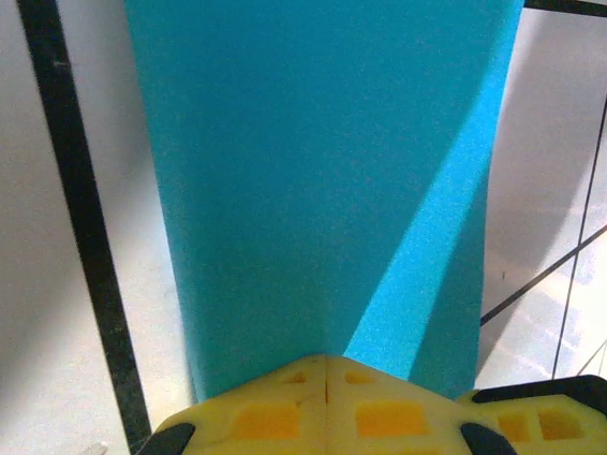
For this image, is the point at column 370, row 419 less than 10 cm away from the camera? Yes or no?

Yes.

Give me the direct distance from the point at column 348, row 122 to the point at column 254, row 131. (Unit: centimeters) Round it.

Roughly 2 cm.

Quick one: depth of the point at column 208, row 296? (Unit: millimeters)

Roughly 67 mm.

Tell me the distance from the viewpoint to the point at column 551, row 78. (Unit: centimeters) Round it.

Roughly 13 cm.

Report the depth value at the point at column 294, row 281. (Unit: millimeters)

Roughly 78 mm.

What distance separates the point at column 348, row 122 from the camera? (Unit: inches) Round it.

Roughly 3 in.

